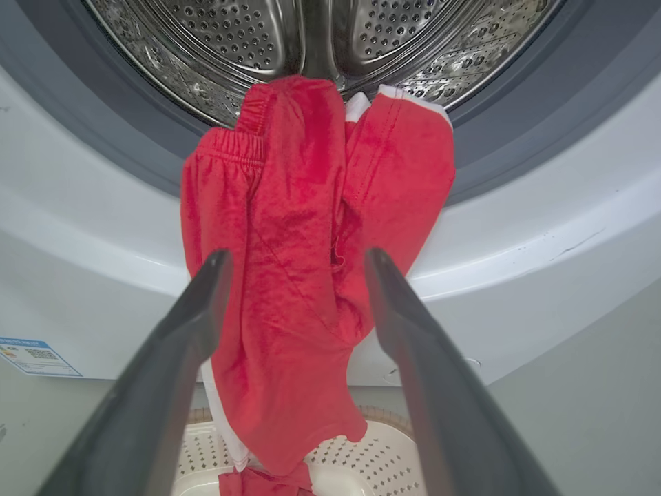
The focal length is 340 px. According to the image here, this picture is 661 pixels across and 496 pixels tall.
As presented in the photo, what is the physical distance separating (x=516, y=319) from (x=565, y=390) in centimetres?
33.2

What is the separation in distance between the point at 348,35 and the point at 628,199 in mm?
422

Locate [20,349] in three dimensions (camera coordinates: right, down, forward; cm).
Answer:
(-32.7, 10.8, 32.8)

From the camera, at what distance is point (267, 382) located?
24.9 cm

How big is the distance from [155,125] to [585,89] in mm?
242

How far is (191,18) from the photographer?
1.517 ft

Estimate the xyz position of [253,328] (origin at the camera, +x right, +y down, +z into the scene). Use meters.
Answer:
(-0.051, 0.054, 0.225)

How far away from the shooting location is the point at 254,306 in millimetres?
217

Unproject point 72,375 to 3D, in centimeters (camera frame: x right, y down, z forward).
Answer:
(-31.2, 15.5, 38.7)

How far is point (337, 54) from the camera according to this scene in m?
0.512

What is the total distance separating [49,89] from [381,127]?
0.182 meters

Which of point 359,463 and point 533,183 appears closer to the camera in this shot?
point 533,183

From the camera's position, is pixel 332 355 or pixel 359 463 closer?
pixel 332 355

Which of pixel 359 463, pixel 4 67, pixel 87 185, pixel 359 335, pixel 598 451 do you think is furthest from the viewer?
pixel 598 451

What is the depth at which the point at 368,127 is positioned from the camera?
21.4 cm

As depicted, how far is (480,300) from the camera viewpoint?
0.962 ft

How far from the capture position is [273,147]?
186 mm

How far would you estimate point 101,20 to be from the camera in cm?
20.4

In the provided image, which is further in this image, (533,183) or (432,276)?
(432,276)

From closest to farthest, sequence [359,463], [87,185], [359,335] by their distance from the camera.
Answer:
1. [87,185]
2. [359,335]
3. [359,463]

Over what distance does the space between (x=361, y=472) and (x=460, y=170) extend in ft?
1.213

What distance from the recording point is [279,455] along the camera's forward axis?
0.988 ft

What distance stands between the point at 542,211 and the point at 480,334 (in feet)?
0.499
